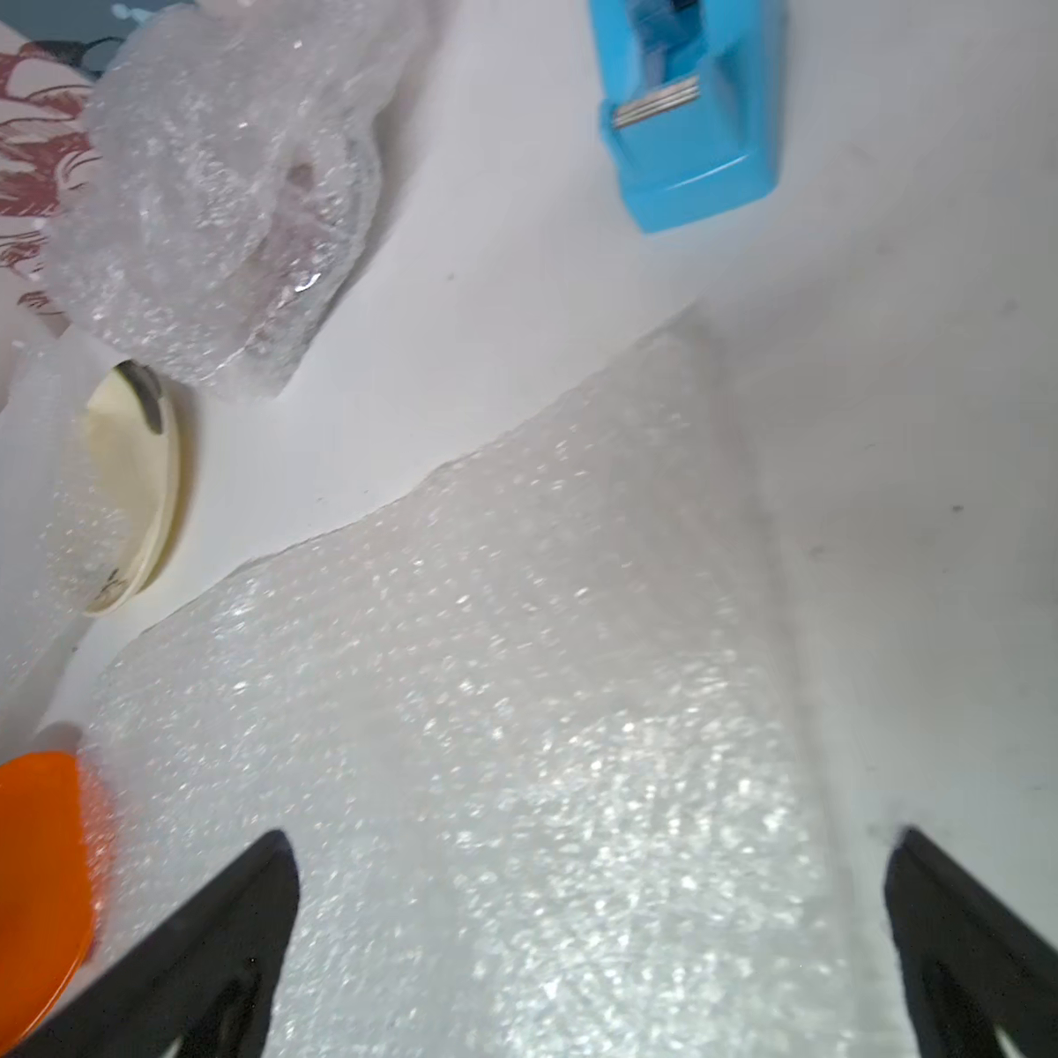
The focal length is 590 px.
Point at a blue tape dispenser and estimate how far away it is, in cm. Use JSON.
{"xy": [699, 68], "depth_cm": 16.0}
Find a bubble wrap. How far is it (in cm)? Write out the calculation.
Pixel: (205, 248)
Edges: (89, 132), (372, 213)
Size in the image = √((372 - 89)² + (213 - 132)²) = 294 px
Physical size ≈ 12.7 cm
Depth = focal length · physical size / size in the image = 590 · 12.7 / 294 = 25.5 cm
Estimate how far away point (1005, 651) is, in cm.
14.4
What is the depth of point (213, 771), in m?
0.31
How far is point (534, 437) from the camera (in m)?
0.23
